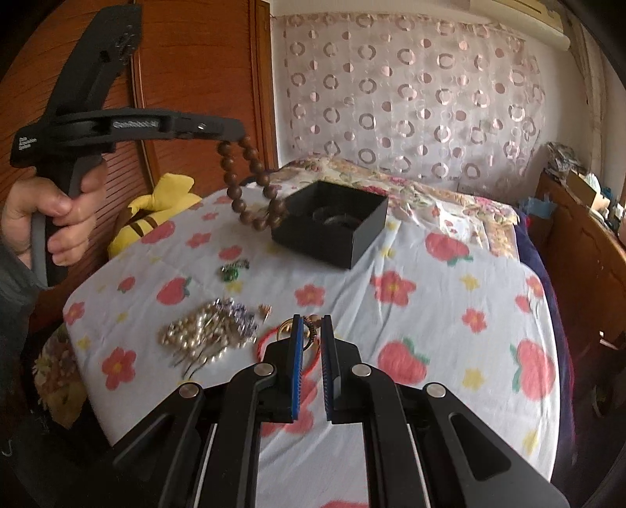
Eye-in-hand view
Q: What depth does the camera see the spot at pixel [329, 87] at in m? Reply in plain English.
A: Approximately 1.670 metres.
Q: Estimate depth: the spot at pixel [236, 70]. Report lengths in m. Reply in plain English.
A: Roughly 0.880 metres.
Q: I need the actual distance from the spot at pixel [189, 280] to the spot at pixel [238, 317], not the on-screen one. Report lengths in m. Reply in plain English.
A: Straight line: 0.117 metres.
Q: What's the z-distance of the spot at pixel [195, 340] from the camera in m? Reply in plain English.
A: Looks like 0.204 metres.
